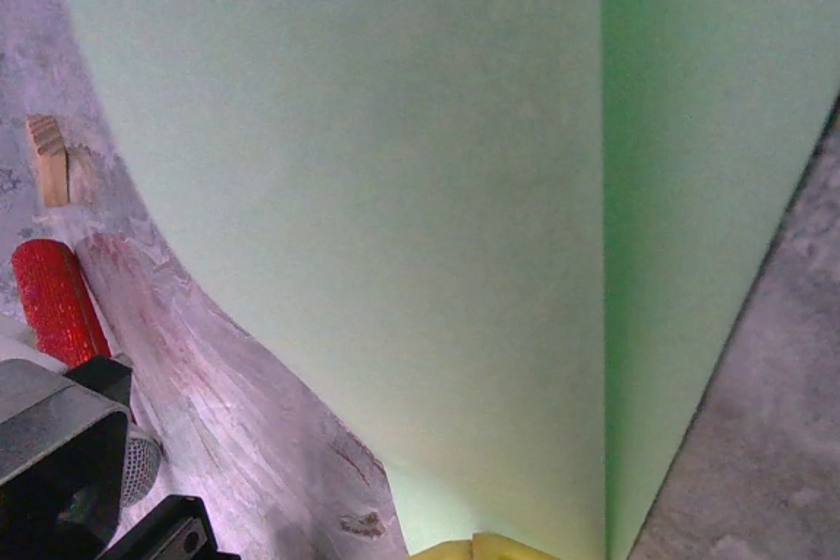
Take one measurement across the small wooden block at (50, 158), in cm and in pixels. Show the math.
True size ≈ 6.1 cm
Edges: (42, 116), (60, 206)
Apparent size = √((60 - 42)² + (206 - 116)²) = 92 px
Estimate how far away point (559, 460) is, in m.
0.07
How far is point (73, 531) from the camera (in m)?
0.12
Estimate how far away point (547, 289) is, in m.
0.07
